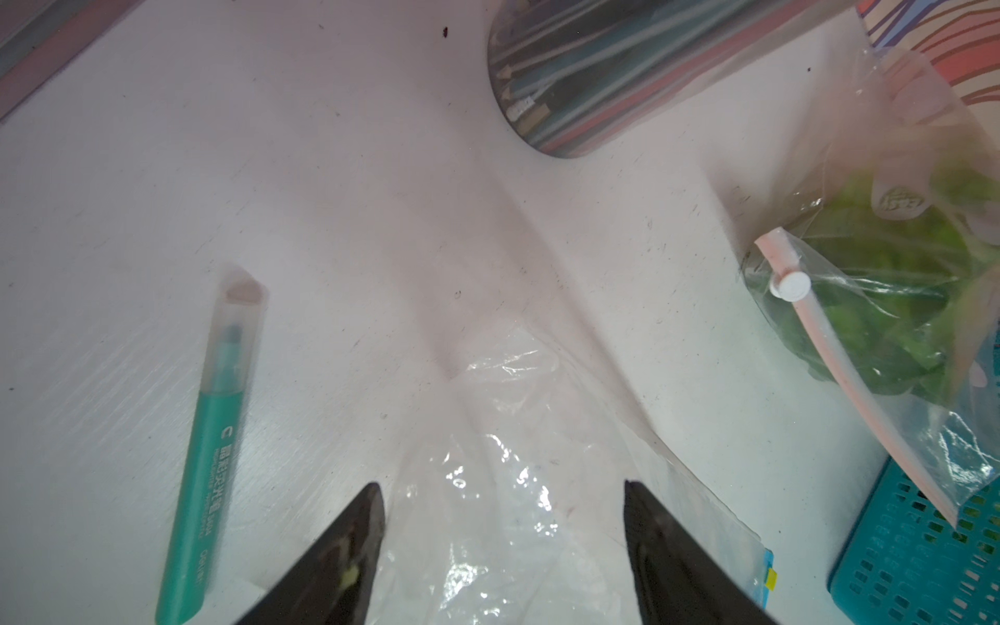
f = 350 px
Operator: Side offset from my fingertips to the teal basket at (914,571) in mm?
Robot: Right 338 millimetres
Operator: How far in front of the end effector tip, along its axis, is the teal basket at (914,571) in mm?
Robot: ~100 millimetres
Operator: My hand camera: how far up or down to the teal basket at (914,571) from my aim in mm?
Robot: Down 222 millimetres
